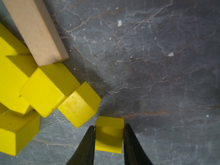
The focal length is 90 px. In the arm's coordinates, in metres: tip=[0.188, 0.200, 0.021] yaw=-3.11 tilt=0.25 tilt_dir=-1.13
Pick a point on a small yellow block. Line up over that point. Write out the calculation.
Small yellow block: pixel (109, 134)
Where the gripper would land: (108, 132)
Offset right in the image ≈ 0.000 m
Offset up in the image ≈ 0.001 m
Image right, in the arm's axes = (cos(yaw), sin(yaw)) = (cos(-3.11), sin(-3.11)) = (-1.000, -0.032)
Image up, in the arm's axes = (-sin(yaw), cos(yaw)) = (0.032, -1.000)
Move = offset right × image right + offset up × image up = 0.000 × (-1.000, -0.032) + 0.001 × (0.032, -1.000) = (0.000, -0.001) m
Target = tip + move = (0.188, 0.200) + (0.000, -0.001) = (0.188, 0.199) m
Distance to move = √(0.000² + (-0.001)²) = 0.001 m
Already lined up (within 0.02 m)? 0.001 < 0.02, so yes
